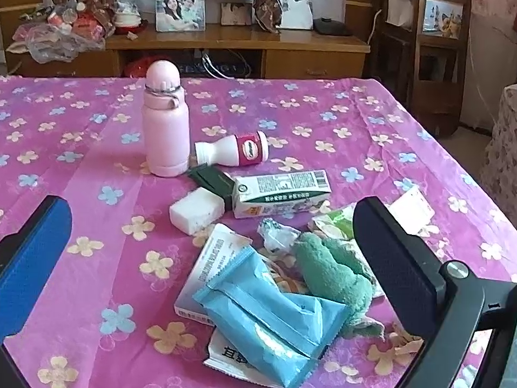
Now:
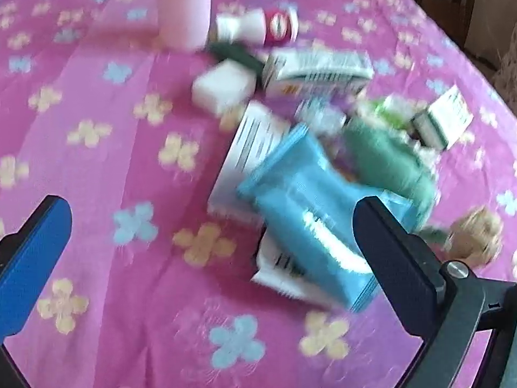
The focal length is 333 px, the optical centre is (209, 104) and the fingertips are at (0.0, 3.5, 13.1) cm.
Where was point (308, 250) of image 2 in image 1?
[247, 345]
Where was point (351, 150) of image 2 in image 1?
[300, 261]
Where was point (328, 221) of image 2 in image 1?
[263, 322]
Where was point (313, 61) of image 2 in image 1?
[273, 184]
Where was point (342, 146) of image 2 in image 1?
[295, 257]
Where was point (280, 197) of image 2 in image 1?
[223, 304]
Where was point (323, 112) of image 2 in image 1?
[278, 229]
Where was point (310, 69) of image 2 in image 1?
[270, 192]
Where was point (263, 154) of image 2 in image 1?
[221, 268]
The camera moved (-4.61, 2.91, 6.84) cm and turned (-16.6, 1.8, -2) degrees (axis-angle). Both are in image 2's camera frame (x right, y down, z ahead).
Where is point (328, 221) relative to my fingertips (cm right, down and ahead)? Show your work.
In image 1: (263, 322)
Lens distortion: noticeable, but triangulation still works here
Corrected for the turn = (263, 322) rotated by (16.6, -1.8, 2) degrees = (241, 204)
Disparity in x = 241 - 328 = -87 px
Pixels from centre = 241 - 209 = 32 px
Depth = (focal length * move right - pixels from centre * move ahead) / disparity = (333 * (-4.61) - 32 * 6.84) / (-87) = (-1535.13 - 218.88) / (-87) = -1754.01 / (-87) = 20.2 cm
Right of the camera ≈ 7.9 cm
Down from the camera ≈ 7.8 cm
Offset = (right, down, depth) - fingertips = (7.9, 7.8, 20.2) - (0.0, 3.5, 13.1) = (7.9, 4.3, 7.1) cm
Between the fingers? no
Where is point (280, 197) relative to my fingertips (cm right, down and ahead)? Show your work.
In image 1: (223, 304)
Lens distortion: noticeable, but triangulation still works here
Corrected for the turn = (223, 304) rotated by (16.6, -1.8, 2) degrees = (207, 190)
Disparity in x = 207 - 280 = -73 px
Pixels from centre = 207 - 209 = -2 px
Depth = (focal length * move right - pixels from centre * move ahead) / disparity = (333 * (-4.61) - (-2) * 6.84) / (-73) = (-1535.13 - (-13.68)) / (-73) = -1521.45 / (-73) = 20.8 cm
Right of the camera ≈ 4.6 cm
Down from the camera ≈ 6.0 cm
Offset = (right, down, depth) - fingertips = (4.6, 6.0, 20.8) - (0.0, 3.5, 13.1) = (4.6, 2.5, 7.7) cm
Between the fingers? no
